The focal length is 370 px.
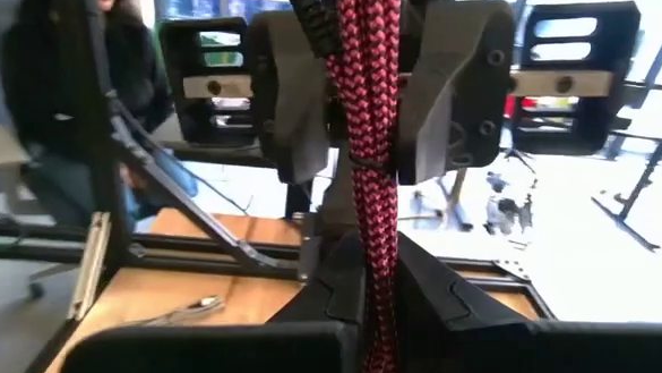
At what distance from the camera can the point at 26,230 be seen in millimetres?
657

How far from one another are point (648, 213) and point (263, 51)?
3873 millimetres

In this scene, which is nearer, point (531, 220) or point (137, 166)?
point (137, 166)

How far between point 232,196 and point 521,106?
33.52 inches

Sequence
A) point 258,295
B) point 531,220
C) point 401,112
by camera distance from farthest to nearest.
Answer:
point 531,220, point 258,295, point 401,112

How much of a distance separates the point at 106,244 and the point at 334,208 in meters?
0.36

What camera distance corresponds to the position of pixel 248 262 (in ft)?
2.08

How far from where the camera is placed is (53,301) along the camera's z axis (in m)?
1.56

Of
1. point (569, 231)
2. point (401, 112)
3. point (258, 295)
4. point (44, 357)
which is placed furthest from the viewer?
point (569, 231)

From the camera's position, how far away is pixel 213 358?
0.119 feet

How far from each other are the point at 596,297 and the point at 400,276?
2.48 m

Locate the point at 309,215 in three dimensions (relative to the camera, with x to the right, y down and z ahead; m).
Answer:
(-0.045, 0.062, 0.788)

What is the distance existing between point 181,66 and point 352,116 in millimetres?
115

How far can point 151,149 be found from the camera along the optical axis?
59.9 centimetres

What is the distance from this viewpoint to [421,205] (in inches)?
102.88

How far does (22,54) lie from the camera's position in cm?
116.2

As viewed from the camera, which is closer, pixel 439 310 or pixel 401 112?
pixel 439 310

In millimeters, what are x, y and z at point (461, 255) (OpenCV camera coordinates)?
(268, 142, 745)

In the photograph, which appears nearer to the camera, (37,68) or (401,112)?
(401,112)

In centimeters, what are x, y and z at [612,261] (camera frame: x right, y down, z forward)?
(184.3, 48.9, 231.8)

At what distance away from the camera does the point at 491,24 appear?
12.6 centimetres

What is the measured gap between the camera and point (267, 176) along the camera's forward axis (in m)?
1.01

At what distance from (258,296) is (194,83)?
50.2 centimetres
